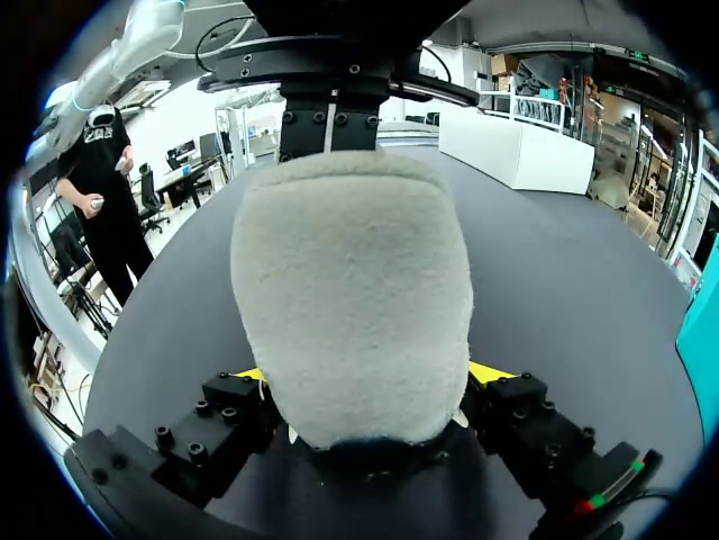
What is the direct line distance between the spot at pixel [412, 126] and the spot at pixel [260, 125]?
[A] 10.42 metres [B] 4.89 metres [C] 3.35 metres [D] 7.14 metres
[C]
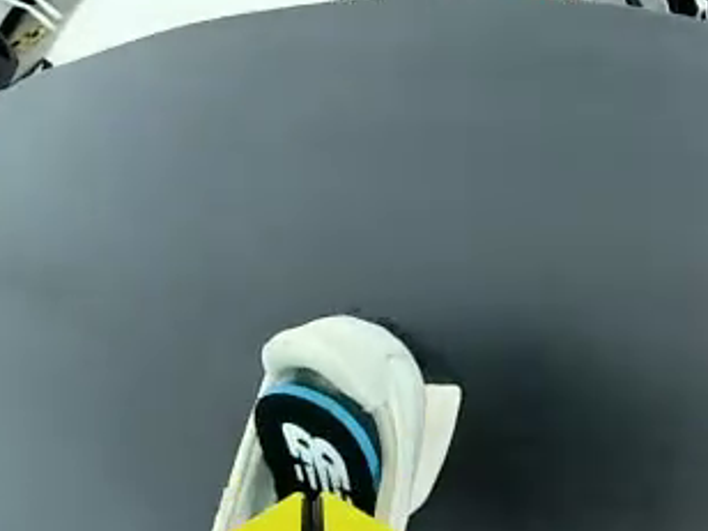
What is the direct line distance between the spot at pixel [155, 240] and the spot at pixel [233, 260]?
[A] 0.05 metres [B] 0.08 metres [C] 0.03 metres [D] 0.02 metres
[B]
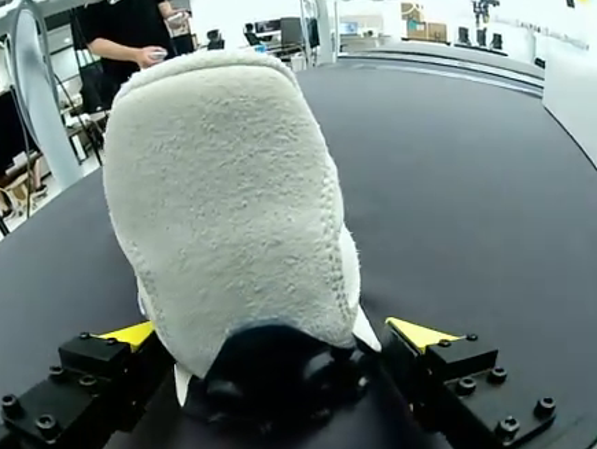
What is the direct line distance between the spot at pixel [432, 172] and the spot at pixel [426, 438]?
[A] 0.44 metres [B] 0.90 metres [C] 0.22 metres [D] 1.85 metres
[C]
